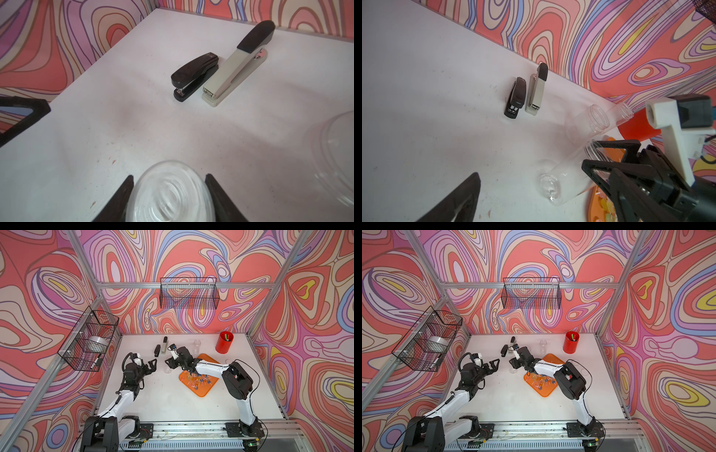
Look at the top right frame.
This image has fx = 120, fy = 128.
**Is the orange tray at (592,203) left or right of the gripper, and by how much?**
113 mm right

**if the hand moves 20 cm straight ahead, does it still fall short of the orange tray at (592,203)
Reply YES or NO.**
NO

